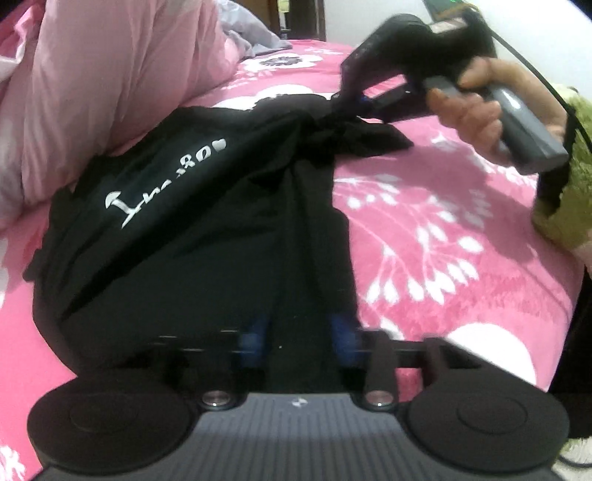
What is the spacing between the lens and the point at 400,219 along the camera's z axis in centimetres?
21.2

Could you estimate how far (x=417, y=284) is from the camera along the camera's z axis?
0.173m

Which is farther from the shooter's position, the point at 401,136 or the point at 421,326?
the point at 401,136

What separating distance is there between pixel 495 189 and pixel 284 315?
0.248 m

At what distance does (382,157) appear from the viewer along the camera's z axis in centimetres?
27.3

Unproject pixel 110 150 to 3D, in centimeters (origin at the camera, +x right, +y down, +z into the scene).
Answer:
(-30.1, -16.9, 35.1)

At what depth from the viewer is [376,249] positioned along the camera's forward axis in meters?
0.195

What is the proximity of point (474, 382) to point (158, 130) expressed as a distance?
1.501ft

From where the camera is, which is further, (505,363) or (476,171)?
(476,171)

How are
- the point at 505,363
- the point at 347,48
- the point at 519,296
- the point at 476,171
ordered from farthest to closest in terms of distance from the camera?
the point at 347,48
the point at 476,171
the point at 519,296
the point at 505,363

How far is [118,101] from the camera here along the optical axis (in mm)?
285

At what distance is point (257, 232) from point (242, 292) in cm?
5.5

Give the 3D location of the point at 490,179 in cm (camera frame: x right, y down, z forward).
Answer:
(21.2, -8.2, 24.1)

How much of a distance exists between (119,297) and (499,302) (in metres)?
0.285

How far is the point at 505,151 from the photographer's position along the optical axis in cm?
14.7

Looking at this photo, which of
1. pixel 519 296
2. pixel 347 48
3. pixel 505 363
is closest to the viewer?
pixel 505 363

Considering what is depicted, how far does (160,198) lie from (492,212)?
0.991ft

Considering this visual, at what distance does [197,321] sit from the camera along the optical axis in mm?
166

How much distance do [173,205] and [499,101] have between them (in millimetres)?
269

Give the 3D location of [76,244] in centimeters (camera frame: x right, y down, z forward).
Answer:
(-22.5, -1.0, 21.8)

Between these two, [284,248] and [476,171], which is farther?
[476,171]

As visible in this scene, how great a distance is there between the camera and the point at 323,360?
0.469 ft

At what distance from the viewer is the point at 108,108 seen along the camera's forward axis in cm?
27.6
